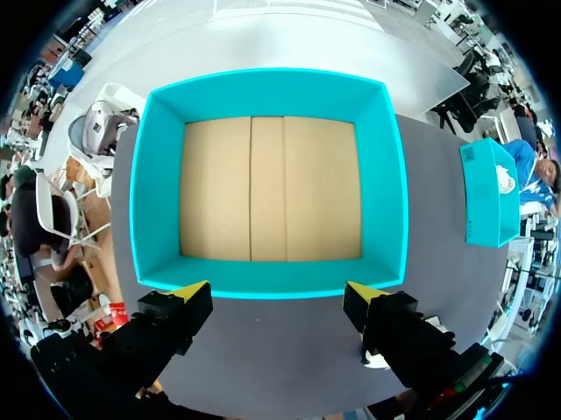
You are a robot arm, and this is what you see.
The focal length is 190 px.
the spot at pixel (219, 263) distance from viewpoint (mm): 308
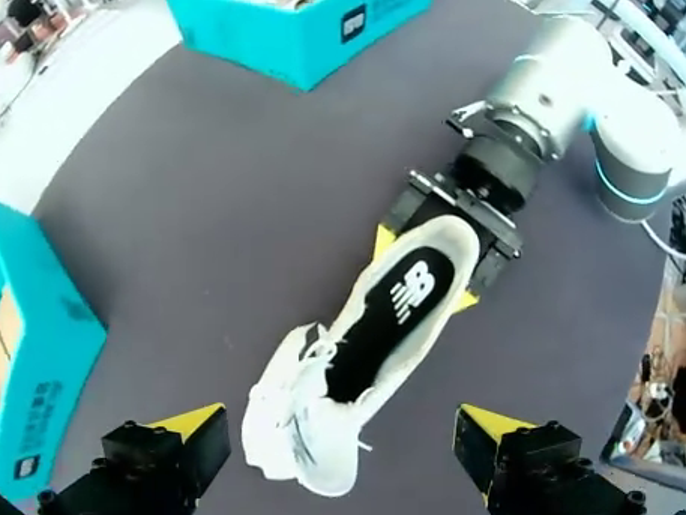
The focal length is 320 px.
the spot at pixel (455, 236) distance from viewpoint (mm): 247
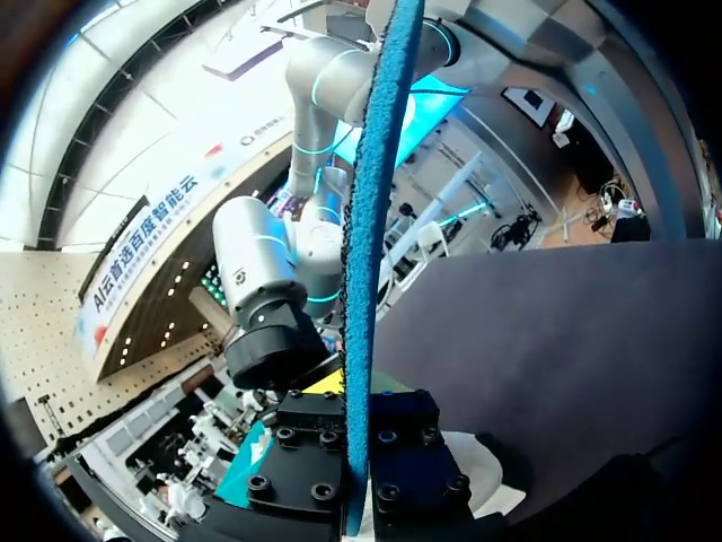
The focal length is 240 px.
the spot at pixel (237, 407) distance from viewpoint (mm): 4739
